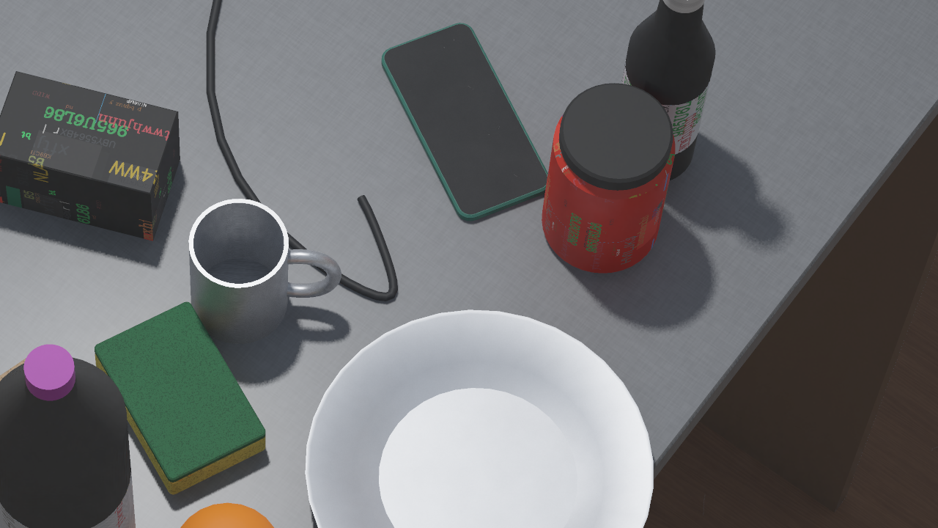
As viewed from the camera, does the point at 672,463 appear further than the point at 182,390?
Yes

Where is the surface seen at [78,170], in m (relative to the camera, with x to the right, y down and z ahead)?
(-0.269, -0.064, 2.501)

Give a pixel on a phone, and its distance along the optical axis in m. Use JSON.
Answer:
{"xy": [465, 122], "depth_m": 2.607}

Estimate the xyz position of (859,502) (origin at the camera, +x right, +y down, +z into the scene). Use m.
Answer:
(0.377, 0.230, 3.506)

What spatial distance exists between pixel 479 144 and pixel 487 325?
150 millimetres

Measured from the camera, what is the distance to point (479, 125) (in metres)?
2.61

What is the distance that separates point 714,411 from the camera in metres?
3.50

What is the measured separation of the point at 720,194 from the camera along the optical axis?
260.1 centimetres

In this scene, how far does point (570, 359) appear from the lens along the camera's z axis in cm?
251.6

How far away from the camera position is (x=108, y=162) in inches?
98.64

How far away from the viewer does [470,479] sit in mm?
2488

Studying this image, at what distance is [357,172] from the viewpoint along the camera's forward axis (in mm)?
2594

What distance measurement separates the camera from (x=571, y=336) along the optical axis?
2.54 metres

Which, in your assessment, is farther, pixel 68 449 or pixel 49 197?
pixel 49 197

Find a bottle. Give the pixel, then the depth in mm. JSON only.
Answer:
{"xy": [63, 446], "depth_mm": 2206}

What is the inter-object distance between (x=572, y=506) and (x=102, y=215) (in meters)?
0.39

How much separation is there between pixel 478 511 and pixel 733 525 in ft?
3.43

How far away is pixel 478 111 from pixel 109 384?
1.543 ft

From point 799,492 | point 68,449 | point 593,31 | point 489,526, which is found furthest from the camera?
point 799,492
